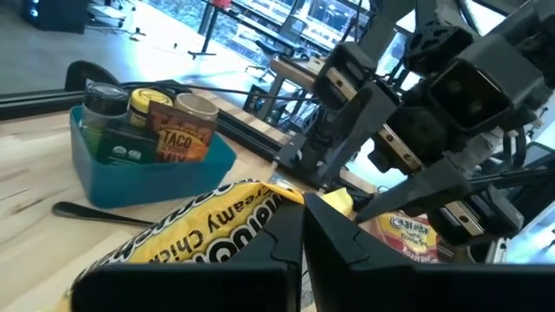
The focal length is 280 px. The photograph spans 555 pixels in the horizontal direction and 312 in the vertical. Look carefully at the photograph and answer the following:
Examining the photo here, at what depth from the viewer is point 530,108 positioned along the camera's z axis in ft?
0.582

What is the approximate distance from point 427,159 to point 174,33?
5.301m

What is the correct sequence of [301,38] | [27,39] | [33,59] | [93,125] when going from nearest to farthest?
[93,125]
[33,59]
[27,39]
[301,38]

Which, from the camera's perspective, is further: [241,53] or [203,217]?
[241,53]

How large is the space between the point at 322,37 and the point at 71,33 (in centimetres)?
321.3

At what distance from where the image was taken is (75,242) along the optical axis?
0.271m

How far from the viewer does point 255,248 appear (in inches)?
2.52

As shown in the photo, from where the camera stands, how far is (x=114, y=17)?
149.97 inches

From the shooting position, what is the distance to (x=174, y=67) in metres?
3.534

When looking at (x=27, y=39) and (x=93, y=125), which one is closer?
(x=93, y=125)

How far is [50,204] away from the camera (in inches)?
11.52

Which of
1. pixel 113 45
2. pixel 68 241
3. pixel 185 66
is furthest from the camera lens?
pixel 185 66

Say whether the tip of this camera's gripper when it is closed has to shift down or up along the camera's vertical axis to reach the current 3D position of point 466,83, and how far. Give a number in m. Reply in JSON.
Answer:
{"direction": "up", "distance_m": 0.068}

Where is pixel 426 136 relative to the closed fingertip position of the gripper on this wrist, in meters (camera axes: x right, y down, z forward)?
(0.100, -0.036, 0.100)

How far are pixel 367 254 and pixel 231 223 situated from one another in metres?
0.044

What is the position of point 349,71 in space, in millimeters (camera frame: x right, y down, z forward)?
(58, -71, 230)

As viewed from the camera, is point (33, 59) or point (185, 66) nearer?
point (33, 59)

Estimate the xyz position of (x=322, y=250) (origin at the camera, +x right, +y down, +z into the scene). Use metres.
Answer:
(0.012, 0.025, 0.077)

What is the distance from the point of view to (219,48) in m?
4.722

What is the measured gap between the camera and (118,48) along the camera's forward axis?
325.3cm

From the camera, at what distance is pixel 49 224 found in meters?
0.274

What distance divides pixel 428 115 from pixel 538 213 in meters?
0.432

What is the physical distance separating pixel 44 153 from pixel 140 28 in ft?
15.293

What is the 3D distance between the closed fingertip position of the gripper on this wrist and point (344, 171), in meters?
0.607

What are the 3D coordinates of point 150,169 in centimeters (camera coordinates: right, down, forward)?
(-14.3, 1.2, 31.1)

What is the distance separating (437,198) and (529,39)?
13.0 centimetres

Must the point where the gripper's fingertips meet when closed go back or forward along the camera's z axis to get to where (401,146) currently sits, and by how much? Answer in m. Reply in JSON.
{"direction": "forward", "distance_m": 0.106}
